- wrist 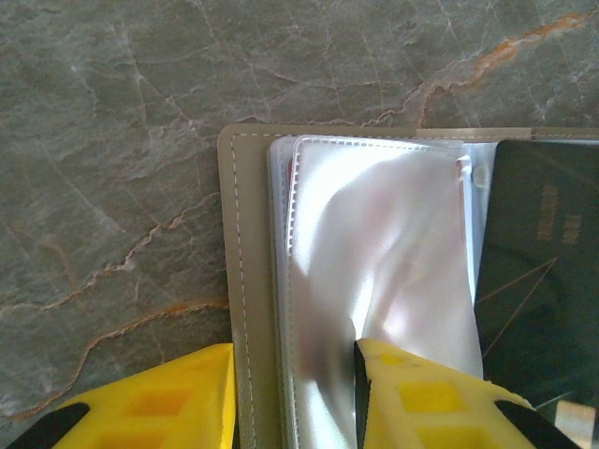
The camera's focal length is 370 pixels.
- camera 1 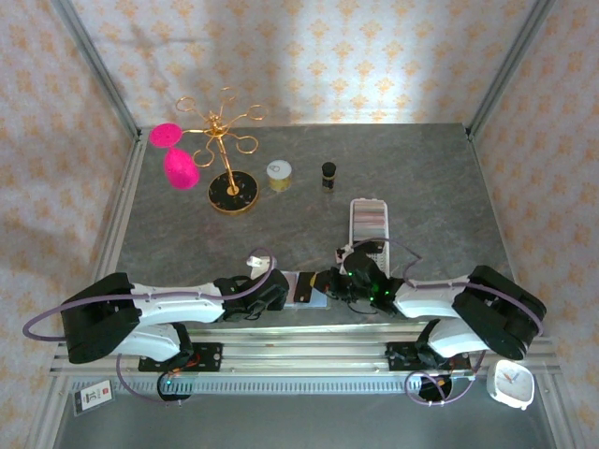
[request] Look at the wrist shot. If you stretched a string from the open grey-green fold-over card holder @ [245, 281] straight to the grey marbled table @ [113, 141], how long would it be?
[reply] 4.8 cm
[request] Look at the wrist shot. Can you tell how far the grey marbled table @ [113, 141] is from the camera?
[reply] 9.1 cm
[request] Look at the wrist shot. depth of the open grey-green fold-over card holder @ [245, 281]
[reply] 9.5 cm
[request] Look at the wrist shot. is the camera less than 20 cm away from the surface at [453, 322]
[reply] Yes
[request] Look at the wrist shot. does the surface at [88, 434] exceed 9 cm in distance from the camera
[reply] No
